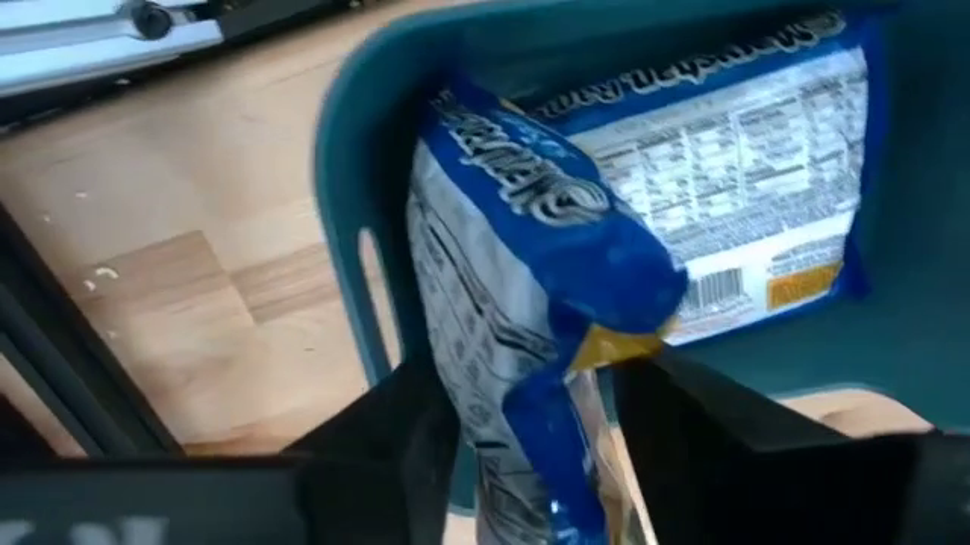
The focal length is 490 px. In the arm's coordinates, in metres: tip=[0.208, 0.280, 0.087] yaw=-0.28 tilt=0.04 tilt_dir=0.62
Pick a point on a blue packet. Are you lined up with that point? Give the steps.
Blue packet: at (729, 137)
Spot straight below the gripper: (532, 357)
Error right in the picture: about 0.067 m
Error up in the picture: about 0.044 m
Picture right, in the arm's axes = (cos(yaw), sin(yaw)) = (cos(-0.28), sin(-0.28)) = (0.961, -0.276)
Picture up, in the arm's axes = (-sin(yaw), cos(yaw)) = (0.276, 0.961)
Move = error right * picture right + error up * picture up = 0.067 * (0.961, -0.276) + 0.044 * (0.276, 0.961) = (0.077, 0.024) m
Target = tip + move = (0.208, 0.280) + (0.077, 0.024) = (0.285, 0.304) m
Distance to move = sqrt(0.077^2 + 0.024^2) = 0.081 m
Lined up (within 0.02 m)? 0.081 >= 0.02, so no
